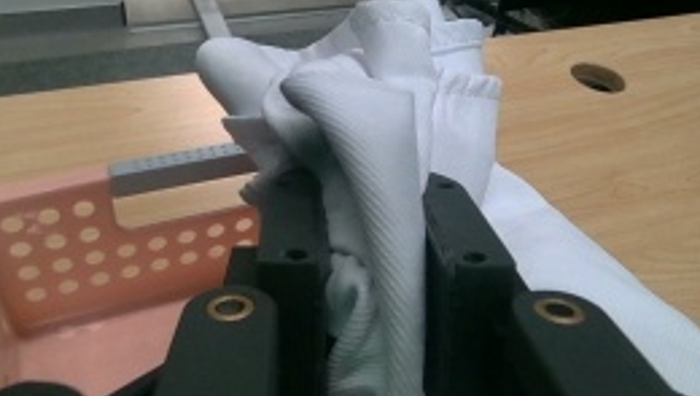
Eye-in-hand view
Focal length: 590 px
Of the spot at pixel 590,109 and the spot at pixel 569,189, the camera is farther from the spot at pixel 590,109.
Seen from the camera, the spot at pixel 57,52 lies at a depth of 1572 mm.
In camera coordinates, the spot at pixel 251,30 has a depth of 1796 mm.
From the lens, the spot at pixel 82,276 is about 276 mm away.
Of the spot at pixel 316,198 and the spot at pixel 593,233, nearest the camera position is the spot at pixel 316,198.
